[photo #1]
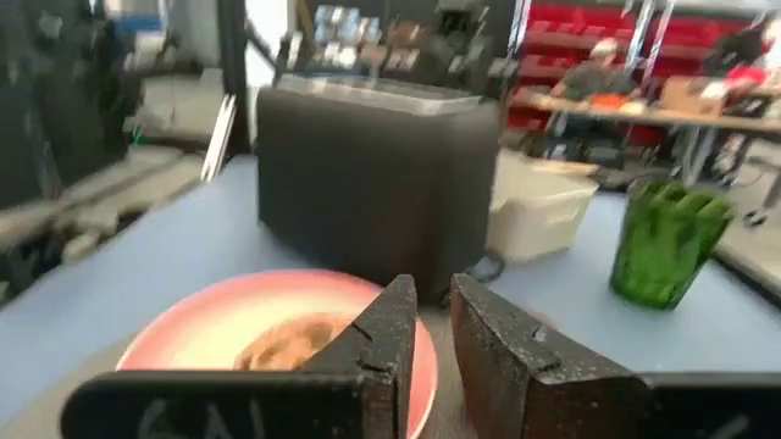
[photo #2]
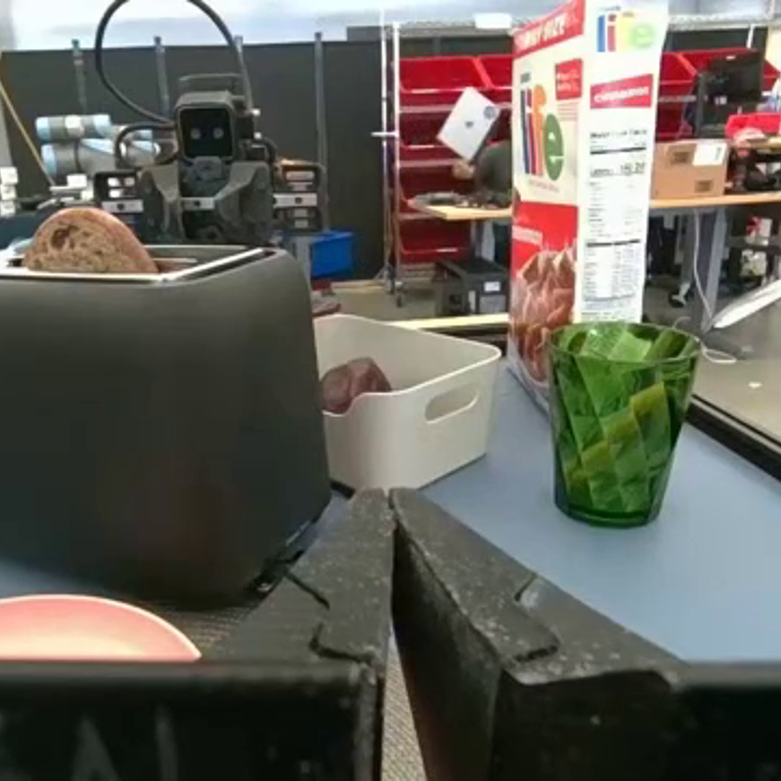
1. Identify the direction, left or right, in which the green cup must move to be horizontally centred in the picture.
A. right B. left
B
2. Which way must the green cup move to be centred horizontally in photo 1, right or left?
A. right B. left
B
